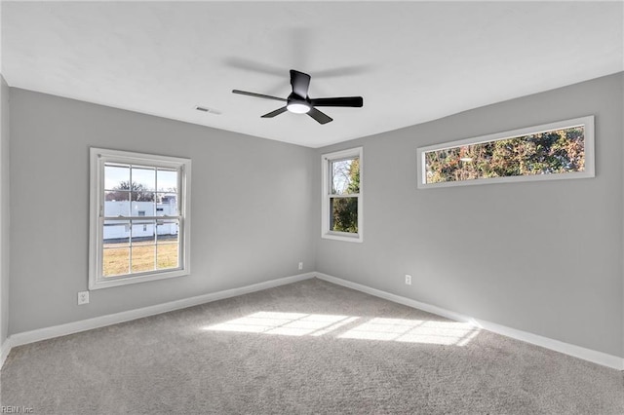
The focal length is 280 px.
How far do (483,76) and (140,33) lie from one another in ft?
8.81

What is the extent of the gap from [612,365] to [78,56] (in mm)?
4981

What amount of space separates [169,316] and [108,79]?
2.64 metres

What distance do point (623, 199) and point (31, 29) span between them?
4553 millimetres

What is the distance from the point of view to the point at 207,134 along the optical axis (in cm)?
393

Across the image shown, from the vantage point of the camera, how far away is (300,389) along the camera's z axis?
2.09 m

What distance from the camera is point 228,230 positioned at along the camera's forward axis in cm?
416

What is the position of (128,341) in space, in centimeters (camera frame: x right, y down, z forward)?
(-182, 132, 276)

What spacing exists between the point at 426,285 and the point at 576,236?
1.63 m

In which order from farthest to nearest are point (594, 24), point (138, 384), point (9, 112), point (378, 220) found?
point (378, 220), point (9, 112), point (138, 384), point (594, 24)

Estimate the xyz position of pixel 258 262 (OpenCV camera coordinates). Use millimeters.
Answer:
(-855, 887, 4500)

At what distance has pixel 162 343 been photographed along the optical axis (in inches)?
108

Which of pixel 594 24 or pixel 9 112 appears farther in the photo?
pixel 9 112

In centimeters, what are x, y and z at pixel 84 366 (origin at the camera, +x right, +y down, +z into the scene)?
(-189, 133, 233)

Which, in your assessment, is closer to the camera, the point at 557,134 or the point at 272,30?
the point at 272,30

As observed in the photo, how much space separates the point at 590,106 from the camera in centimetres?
247

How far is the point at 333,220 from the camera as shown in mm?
5148

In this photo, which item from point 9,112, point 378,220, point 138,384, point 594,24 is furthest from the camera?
point 378,220

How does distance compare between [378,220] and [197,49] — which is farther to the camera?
[378,220]

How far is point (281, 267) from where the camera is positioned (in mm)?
4801

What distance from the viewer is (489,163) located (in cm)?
314

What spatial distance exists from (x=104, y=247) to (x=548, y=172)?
15.6ft

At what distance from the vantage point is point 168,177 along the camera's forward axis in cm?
367
